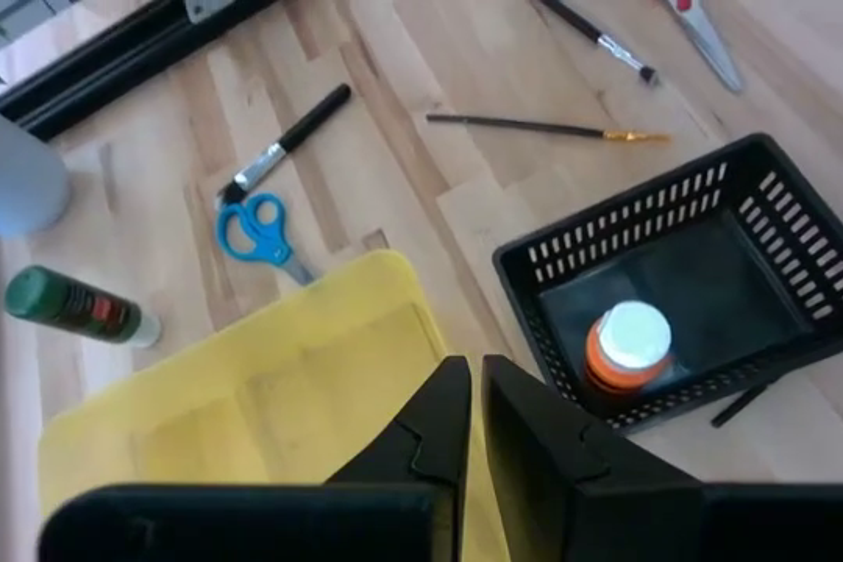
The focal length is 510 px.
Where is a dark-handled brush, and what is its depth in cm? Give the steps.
Location: (253, 174)
Opposite edges: (217, 208), (347, 84)
Apparent size = √((347 - 217)² + (208 - 84)²) = 180 px
True size ≈ 14.4 cm
Distance from the camera = focal length · true size / apparent size = 510 · 14.4 / 180 = 40.8 cm
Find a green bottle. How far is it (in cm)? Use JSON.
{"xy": [55, 302], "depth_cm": 30.6}
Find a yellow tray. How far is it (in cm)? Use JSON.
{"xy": [259, 406], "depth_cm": 34.4}
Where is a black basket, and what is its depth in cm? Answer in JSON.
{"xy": [722, 242], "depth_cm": 29.4}
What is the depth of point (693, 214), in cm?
29.5
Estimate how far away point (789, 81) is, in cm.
31.7
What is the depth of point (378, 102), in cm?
40.3
